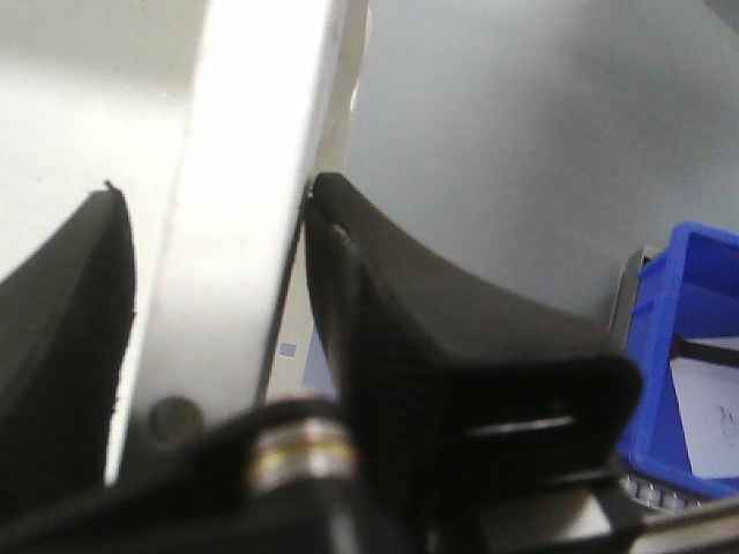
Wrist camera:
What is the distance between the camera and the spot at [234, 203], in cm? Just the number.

9.0

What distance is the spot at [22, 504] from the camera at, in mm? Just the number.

66

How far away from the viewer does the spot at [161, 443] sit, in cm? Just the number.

7.6

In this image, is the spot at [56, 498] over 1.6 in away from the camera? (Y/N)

Y

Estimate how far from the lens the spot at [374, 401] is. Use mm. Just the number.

79

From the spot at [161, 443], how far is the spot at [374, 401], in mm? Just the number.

29

